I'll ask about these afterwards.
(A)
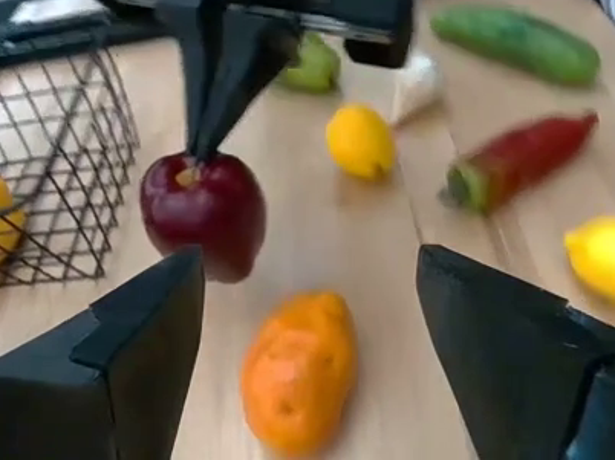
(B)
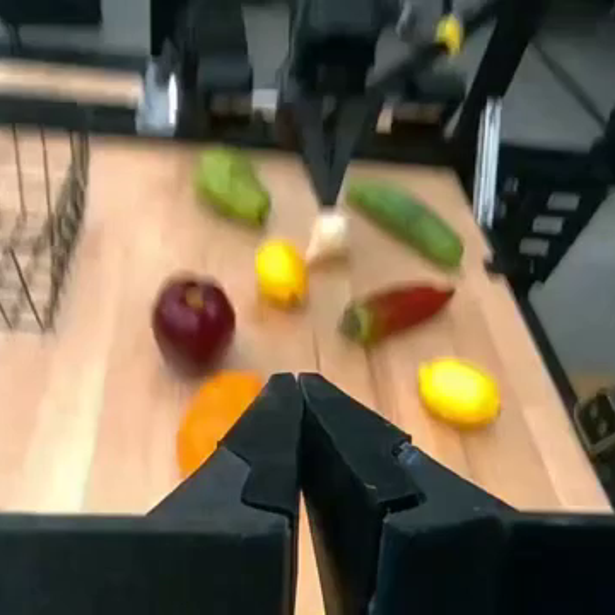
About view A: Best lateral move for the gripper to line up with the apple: left.
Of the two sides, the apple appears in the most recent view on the left.
